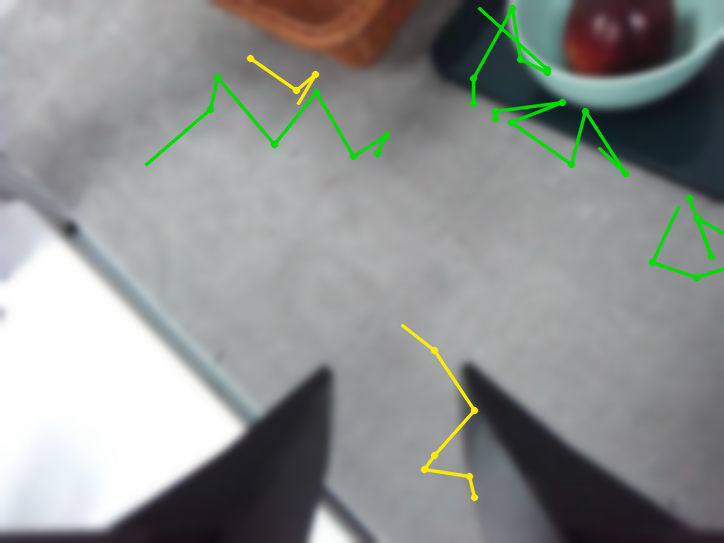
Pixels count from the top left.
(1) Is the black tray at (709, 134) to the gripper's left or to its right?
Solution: Hmm, right.
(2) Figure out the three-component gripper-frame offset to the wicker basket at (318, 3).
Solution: It needs 63 mm left, 102 mm up and 395 mm forward.
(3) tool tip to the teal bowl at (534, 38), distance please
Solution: About 278 mm straight-line.
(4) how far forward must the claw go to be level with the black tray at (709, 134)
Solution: The black tray at (709, 134): 207 mm.
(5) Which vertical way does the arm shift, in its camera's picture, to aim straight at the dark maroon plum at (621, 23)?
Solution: Shift up, then it points at the dark maroon plum at (621, 23).
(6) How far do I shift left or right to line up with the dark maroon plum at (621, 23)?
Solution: 121 mm right.
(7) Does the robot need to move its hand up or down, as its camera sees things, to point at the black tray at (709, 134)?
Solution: It's up.
